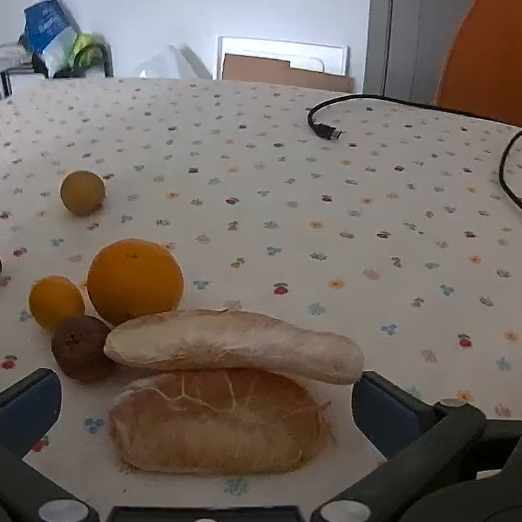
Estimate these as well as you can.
Query: A list sorted from nearest to farthest from the camera puts the orange at 136,279 before the yellow-green fruit at 82,192. Is that order correct or wrong? Answer in JSON.
Result: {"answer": "correct"}
Query: Ranked by vertical place in the image, with rank 1 nearest the top edge, which of the orange at 136,279 or the yellow-green fruit at 82,192 has the lower-numbered rank? Answer in JSON.
Result: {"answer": "the yellow-green fruit"}
Query: If detections are sorted by top-left-origin y in ascending order, which comes first, the yellow-green fruit at 82,192 or the orange at 136,279? Answer in JSON.
Result: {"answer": "the yellow-green fruit"}
Query: Does the orange at 136,279 fall short of being as far from the camera as the yellow-green fruit at 82,192? Answer in JSON.
Result: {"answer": "yes"}
